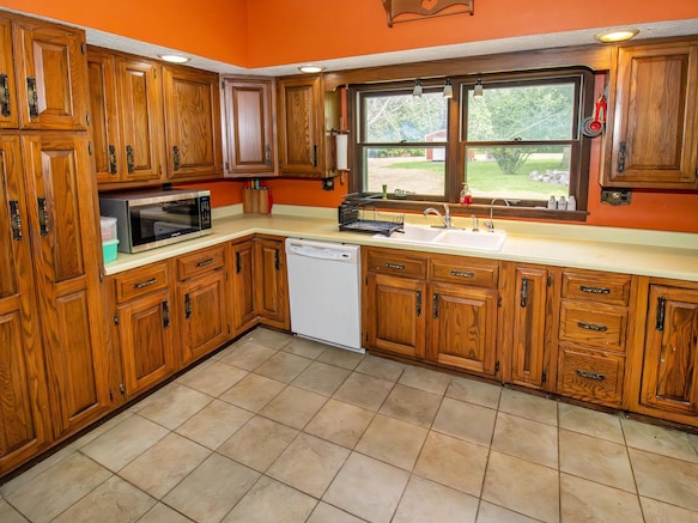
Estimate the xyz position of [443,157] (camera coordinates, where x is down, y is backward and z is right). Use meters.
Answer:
(-0.82, -3.58, 0.75)

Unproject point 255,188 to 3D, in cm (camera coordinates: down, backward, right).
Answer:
(-69, -431, -88)

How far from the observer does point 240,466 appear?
228 cm

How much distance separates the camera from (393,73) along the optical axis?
130 inches

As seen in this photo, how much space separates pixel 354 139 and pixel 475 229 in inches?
52.3

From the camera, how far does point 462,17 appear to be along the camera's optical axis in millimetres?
2682

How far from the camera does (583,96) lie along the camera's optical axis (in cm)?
299

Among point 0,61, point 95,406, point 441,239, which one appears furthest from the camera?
point 441,239

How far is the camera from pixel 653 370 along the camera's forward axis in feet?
8.06

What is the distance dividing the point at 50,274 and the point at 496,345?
252 cm

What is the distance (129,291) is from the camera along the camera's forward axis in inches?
106

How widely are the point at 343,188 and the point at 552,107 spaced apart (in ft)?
5.80

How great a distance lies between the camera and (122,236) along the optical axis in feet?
9.15

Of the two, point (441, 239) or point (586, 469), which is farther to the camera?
point (441, 239)

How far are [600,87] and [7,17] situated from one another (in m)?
3.25

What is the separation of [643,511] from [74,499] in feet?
8.23

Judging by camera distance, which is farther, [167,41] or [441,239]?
[441,239]

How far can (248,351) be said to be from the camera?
3.53 metres

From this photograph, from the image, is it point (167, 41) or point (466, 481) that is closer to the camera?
point (466, 481)

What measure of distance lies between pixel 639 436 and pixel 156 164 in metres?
3.38

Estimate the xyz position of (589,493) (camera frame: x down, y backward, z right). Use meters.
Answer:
(1.05, -2.04, 1.09)

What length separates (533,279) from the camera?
8.86 feet

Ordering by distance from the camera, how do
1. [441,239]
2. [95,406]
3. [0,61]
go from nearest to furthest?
[0,61], [95,406], [441,239]
